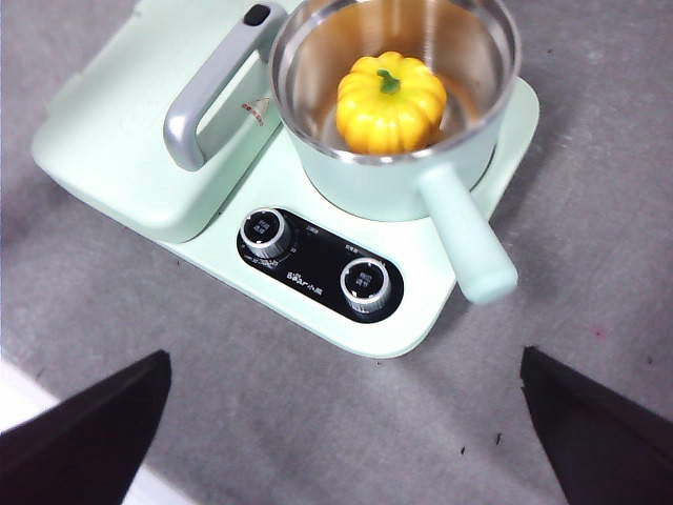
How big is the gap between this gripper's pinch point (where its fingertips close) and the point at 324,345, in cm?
25.8

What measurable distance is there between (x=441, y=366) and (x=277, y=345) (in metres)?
0.130

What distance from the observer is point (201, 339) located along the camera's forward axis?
39.2cm

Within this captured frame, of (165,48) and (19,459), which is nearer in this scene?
(19,459)

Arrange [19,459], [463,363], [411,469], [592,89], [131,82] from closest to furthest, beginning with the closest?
[19,459] → [411,469] → [463,363] → [131,82] → [592,89]

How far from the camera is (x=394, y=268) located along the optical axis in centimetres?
33.3

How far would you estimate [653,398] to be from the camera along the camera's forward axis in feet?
1.081

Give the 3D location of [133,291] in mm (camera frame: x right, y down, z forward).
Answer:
(-186, 36, 417)

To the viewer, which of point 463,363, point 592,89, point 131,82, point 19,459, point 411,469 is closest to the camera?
point 19,459

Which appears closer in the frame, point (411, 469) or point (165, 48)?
point (411, 469)

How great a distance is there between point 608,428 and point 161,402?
100 mm

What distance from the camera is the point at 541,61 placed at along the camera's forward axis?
450 millimetres

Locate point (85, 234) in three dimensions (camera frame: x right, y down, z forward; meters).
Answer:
(-0.243, -0.016, 0.447)

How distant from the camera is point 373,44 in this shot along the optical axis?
337 mm

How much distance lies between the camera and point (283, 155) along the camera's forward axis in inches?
15.07

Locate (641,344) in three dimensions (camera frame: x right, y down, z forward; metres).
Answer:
(0.215, 0.068, 0.345)

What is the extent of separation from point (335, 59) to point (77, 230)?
0.296 m

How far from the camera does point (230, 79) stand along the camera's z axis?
33.7 cm

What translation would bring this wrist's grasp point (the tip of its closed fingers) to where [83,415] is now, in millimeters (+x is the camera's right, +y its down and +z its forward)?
(-50, 1, -34)

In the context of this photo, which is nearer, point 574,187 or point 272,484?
point 272,484

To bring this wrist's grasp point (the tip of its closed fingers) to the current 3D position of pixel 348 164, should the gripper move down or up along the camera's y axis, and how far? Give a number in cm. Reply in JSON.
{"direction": "up", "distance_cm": 8.1}

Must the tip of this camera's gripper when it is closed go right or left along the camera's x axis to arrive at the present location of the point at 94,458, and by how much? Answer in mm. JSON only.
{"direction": "left", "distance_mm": 49}

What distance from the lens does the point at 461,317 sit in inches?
14.59

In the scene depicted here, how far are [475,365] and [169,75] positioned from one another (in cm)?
33.1

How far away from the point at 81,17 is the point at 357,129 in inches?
17.37

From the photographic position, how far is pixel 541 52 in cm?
45.5

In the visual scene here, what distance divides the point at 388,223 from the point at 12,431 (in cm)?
28.6
